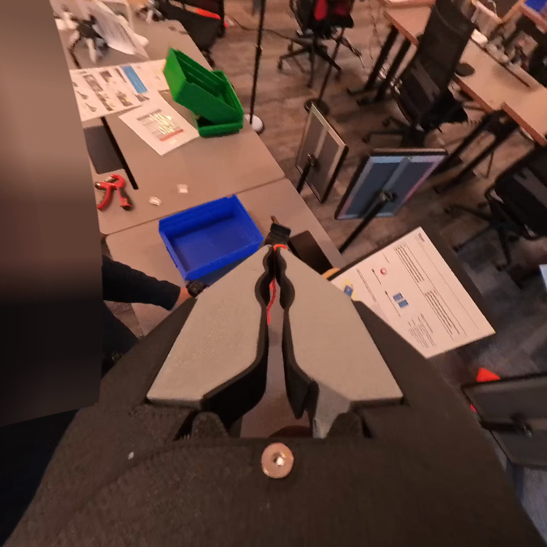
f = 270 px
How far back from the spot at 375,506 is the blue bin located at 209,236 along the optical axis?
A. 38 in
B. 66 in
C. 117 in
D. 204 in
A. 38 in
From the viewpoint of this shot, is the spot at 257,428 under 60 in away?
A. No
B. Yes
B. Yes
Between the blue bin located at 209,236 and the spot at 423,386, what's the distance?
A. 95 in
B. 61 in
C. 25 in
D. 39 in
D. 39 in
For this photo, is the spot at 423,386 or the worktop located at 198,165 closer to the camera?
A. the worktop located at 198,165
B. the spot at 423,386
B. the spot at 423,386
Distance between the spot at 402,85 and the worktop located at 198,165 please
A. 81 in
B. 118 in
A. 81 in
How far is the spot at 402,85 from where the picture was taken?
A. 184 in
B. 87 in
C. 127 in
B. 87 in
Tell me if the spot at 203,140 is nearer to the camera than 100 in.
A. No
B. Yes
B. Yes
